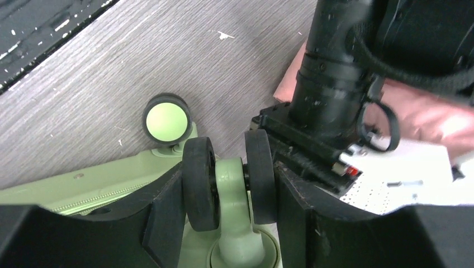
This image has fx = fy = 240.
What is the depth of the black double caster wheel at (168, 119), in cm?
25.9
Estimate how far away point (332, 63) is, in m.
0.17
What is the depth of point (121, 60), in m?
0.28
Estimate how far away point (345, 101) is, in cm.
17.5
